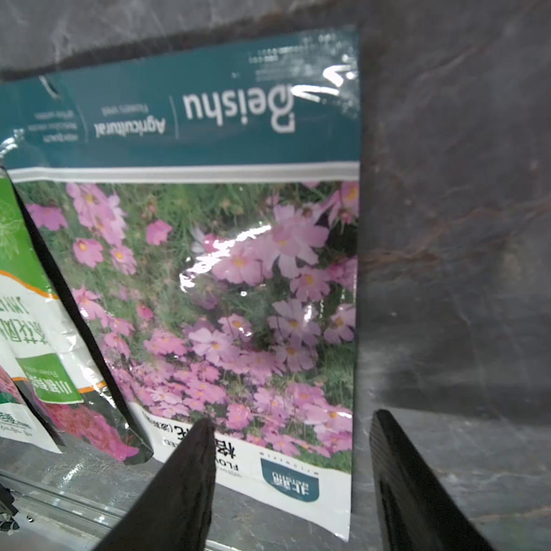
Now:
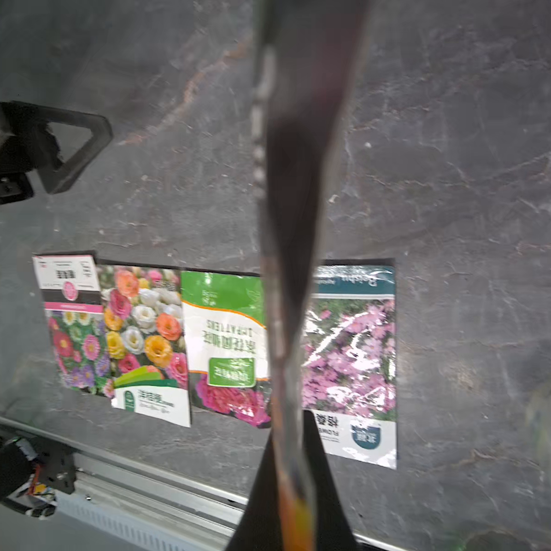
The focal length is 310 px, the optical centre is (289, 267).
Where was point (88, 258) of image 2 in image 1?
out of view
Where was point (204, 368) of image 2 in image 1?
[22, 374]
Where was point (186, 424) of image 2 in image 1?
[56, 449]
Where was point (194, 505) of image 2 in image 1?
hidden
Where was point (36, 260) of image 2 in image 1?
out of view
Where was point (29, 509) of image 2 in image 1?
out of view
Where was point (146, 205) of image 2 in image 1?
out of view
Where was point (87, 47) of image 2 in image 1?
out of view
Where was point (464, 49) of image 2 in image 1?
out of view
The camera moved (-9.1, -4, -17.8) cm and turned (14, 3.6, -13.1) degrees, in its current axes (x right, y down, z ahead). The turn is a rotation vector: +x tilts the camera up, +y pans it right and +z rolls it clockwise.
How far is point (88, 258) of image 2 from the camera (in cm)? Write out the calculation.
In image 1: out of view, so can't triangulate
Depth by eye ~ 37.0 cm
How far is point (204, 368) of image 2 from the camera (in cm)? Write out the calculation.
In image 1: (22, 374)
Lens distortion: small, but non-square pixels can throw off triangulation
Depth by eye ~ 33.7 cm
